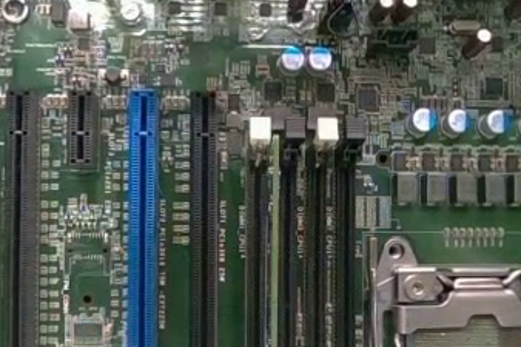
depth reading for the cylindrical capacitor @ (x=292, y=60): 8.1 inches
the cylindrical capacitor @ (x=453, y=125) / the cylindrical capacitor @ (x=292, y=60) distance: 2.3 inches
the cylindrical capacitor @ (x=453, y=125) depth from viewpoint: 8.1 inches
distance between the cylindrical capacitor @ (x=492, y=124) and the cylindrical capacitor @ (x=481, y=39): 1.1 inches
